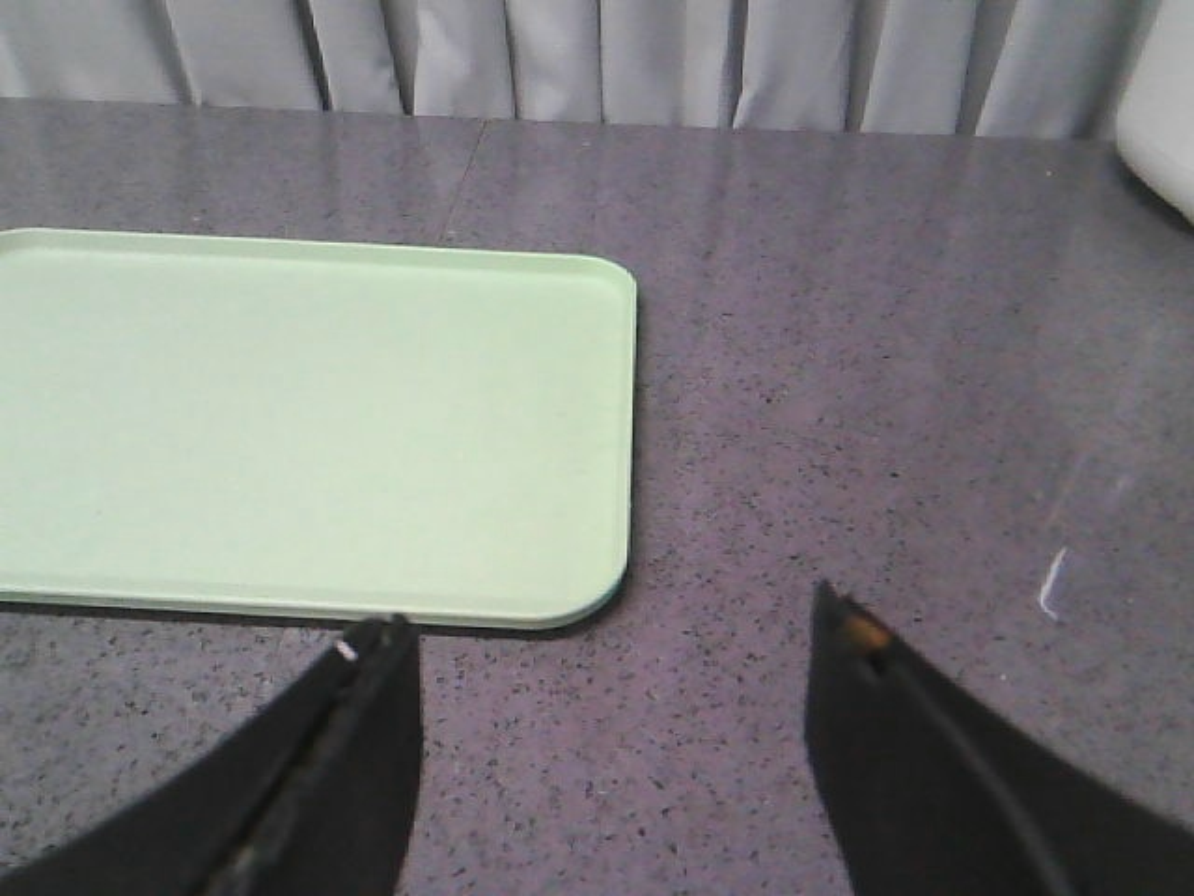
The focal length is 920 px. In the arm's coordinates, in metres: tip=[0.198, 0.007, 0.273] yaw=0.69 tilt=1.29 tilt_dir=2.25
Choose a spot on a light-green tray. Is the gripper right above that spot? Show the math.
Light-green tray: at (297, 430)
Spot straight below the gripper: below the picture
Error right in the picture ≈ -0.137 m
Error up in the picture ≈ 0.254 m
Picture right, in the arm's axes = (cos(yaw), sin(yaw)) = (cos(0.69), sin(0.69)) = (0.771, 0.637)
Picture up, in the arm's axes = (-sin(yaw), cos(yaw)) = (-0.637, 0.771)
Move = error right × picture right + error up × picture up = -0.137 × (0.771, 0.637) + 0.254 × (-0.637, 0.771) = (-0.267, 0.109) m
Goal = tip + move = (0.198, 0.007) + (-0.267, 0.109) = (-0.069, 0.116) m
Distance to move = √((-0.267)² + 0.109²) = 0.288 m
Lined up (within 0.02 m)? 0.288 ≥ 0.02, so no
